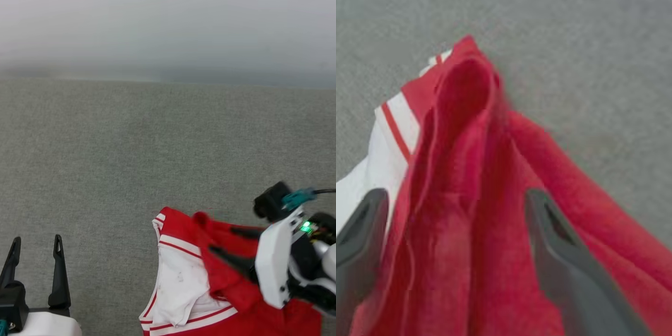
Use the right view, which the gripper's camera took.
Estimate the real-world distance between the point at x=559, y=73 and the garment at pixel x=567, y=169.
5.6 centimeters.
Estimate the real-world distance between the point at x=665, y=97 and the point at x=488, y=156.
8.9 centimeters.
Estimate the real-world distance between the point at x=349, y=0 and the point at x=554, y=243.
23.7 centimeters.
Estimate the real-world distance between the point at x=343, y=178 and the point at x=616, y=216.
14.1 centimeters.
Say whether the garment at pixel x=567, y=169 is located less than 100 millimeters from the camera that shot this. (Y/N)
N.
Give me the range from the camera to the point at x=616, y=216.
15.3 centimeters.
